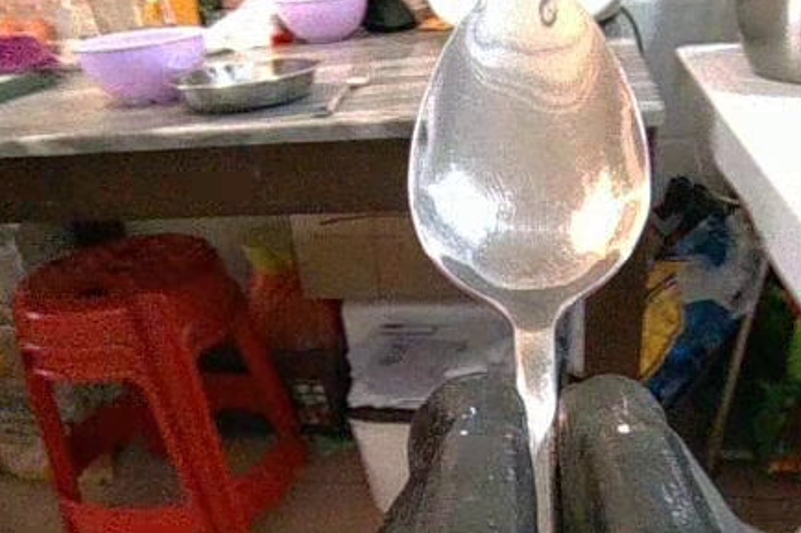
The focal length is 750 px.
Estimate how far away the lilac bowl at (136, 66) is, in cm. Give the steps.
Actual size ≈ 12.4 cm
Edge pixels: (86, 72), (202, 60)
Apparent size = √((202 - 86)² + (72 - 60)²) = 117 px
Depth = focal length × actual size / apparent size = 750 × 12.4 / 117 = 79.5 cm
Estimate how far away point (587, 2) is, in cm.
94.8
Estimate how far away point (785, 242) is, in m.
0.42
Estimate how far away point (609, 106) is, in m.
0.12
